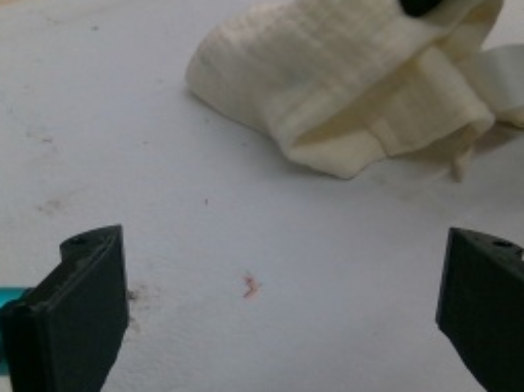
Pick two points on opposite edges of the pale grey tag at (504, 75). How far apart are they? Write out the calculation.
Physical size ≈ 3.4 cm
Edges: (491, 49), (520, 106)
Size in the image = √((520 - 491)² + (106 - 49)²) = 64 px
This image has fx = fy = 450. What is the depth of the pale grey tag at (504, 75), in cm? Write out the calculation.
Distance from the camera = focal length · physical size / size in the image = 450 · 3.4 / 64 = 23.9 cm
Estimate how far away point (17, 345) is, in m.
0.068
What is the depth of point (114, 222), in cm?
21.3
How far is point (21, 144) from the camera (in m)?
0.253
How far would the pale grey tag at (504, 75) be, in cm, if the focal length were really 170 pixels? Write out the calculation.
Distance from the camera = focal length · physical size / size in the image = 170 · 3.4 / 64 = 9.0 cm
